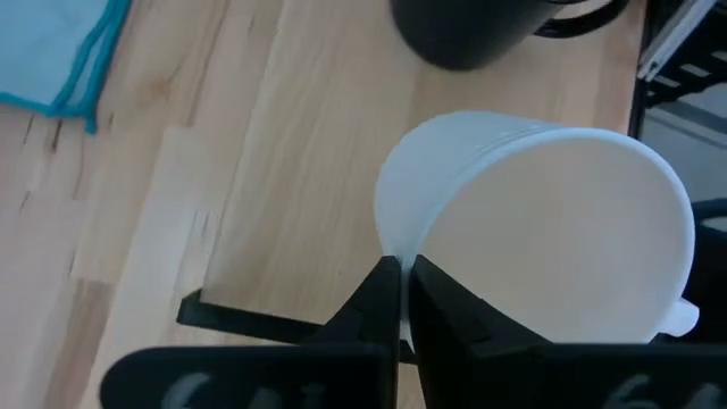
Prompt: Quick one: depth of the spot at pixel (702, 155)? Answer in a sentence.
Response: The spot at pixel (702, 155) has a depth from the camera of 1.138 m.

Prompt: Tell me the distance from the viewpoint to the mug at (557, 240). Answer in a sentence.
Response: The estimated depth of the mug at (557, 240) from the camera is 0.146 m.

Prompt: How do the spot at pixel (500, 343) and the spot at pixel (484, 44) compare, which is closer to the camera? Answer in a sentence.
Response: Looking at the spot at pixel (500, 343) and the spot at pixel (484, 44), what sits nearer the lens is the spot at pixel (500, 343).

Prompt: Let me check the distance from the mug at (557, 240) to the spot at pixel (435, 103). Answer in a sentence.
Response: The real-world distance between the mug at (557, 240) and the spot at pixel (435, 103) is approximately 0.115 m.

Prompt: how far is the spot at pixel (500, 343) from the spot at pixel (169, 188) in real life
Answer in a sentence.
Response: distance from the spot at pixel (169, 188) to the spot at pixel (500, 343) is roughly 0.334 m

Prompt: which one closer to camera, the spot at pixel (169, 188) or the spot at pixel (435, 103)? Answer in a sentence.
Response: Comparing the spot at pixel (169, 188) and the spot at pixel (435, 103), the smaller distance from the camera belongs to the spot at pixel (435, 103).

